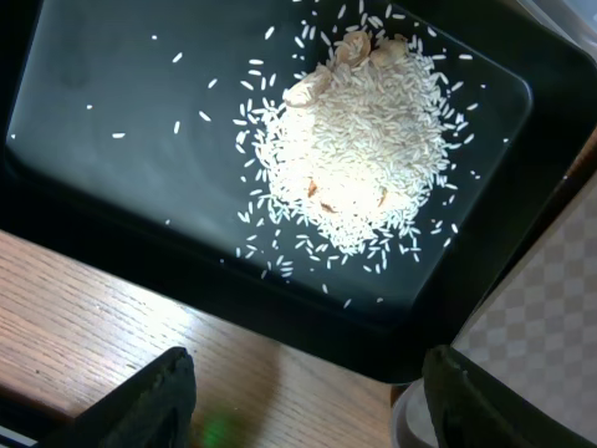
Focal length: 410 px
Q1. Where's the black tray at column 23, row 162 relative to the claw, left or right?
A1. It's left for the black tray at column 23, row 162.

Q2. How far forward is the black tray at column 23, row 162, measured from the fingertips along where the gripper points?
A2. 5.4 in more.

